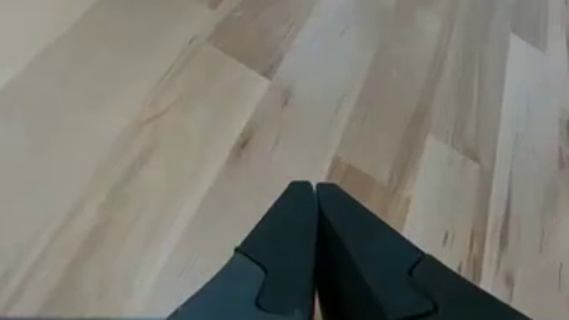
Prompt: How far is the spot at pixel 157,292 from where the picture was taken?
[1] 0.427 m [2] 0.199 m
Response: [2] 0.199 m

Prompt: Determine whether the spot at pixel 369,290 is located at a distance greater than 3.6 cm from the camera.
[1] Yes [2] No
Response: [1] Yes

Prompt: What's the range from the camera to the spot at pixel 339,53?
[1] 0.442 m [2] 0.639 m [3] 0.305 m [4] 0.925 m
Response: [3] 0.305 m

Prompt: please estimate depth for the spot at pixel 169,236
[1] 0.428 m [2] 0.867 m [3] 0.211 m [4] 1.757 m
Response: [3] 0.211 m

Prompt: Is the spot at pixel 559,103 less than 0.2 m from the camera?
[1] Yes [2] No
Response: [2] No

